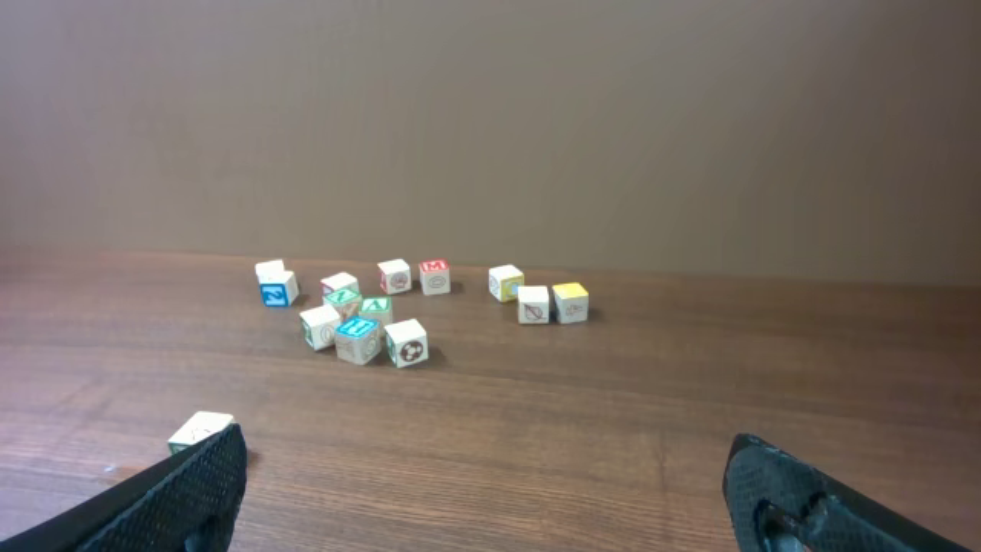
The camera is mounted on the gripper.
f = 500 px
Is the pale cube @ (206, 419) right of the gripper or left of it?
left
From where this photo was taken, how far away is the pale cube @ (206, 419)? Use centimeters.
34.5 centimeters
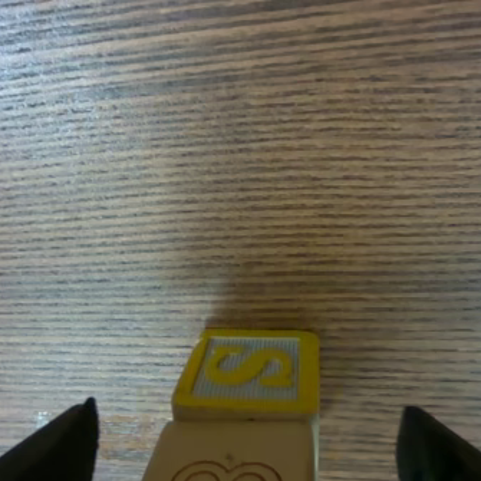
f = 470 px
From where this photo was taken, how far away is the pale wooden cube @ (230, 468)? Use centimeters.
8.0 centimeters
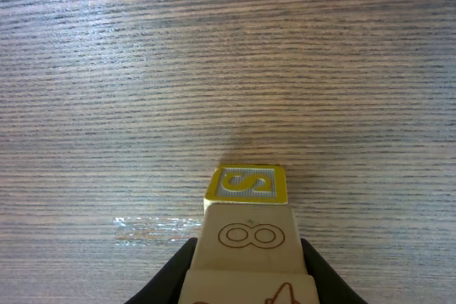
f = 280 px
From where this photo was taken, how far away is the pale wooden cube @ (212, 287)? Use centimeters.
6.4 centimeters
